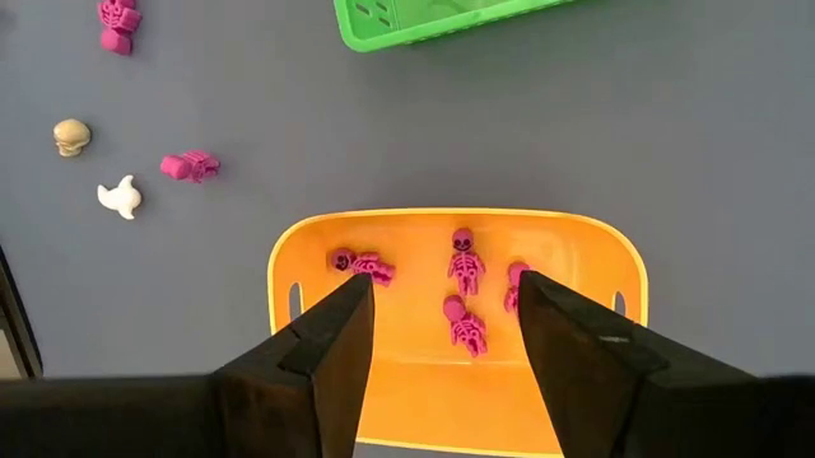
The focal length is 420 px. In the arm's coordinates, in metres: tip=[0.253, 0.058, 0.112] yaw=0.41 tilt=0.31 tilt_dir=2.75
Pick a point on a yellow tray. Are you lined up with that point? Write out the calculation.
Yellow tray: pixel (445, 401)
Where the gripper would land: (469, 236)
Gap right in the image ≈ -0.009 m
Gap up in the image ≈ -0.082 m
Image right, in the arm's axes = (cos(yaw), sin(yaw)) = (cos(0.41), sin(0.41)) = (0.917, 0.399)
Image up, in the arm's axes = (-sin(yaw), cos(yaw)) = (-0.399, 0.917)
Move = gap right × image right + gap up × image up = -0.009 × (0.917, 0.399) + (-0.082) × (-0.399, 0.917) = (0.024, -0.079) m
Goal = tip + move = (0.253, 0.058) + (0.024, -0.079) = (0.277, -0.021) m
Length of the move = √(0.024² + (-0.079)²) = 0.083 m
Lined up (within 0.02 m)? 0.083 ≥ 0.02, so no
